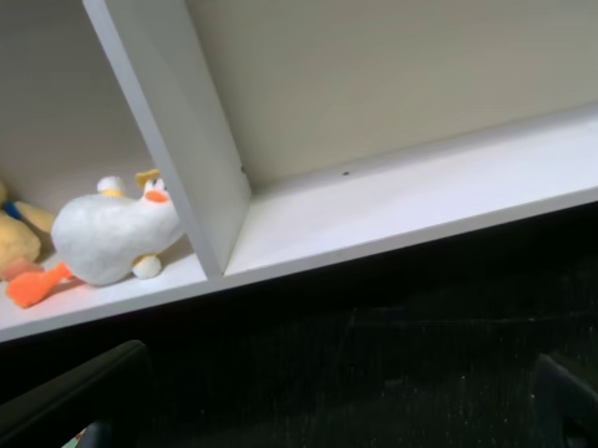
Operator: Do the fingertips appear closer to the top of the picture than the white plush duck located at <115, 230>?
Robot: no
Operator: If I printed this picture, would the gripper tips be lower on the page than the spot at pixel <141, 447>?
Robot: no
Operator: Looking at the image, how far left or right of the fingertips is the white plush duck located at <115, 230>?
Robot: 0.188 m to the left
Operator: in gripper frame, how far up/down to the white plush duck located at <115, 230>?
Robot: 0.081 m down
